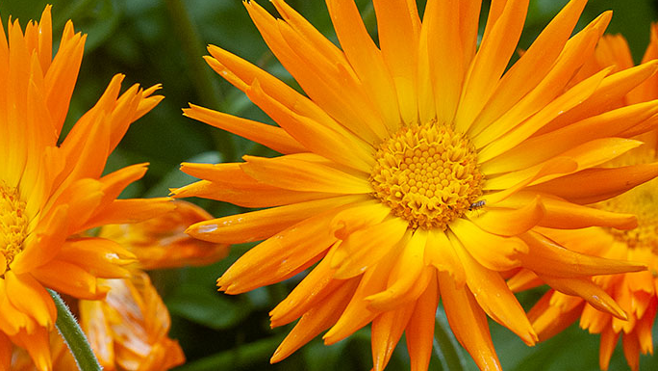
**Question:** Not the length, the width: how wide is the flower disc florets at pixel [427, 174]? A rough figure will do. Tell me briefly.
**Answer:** 15 millimeters wide.

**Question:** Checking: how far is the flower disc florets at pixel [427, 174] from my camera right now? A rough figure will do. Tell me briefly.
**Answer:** Estimated at 220 millimeters.

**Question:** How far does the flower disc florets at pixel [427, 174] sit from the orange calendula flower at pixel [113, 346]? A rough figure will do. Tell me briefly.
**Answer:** Looks like 54 millimeters.

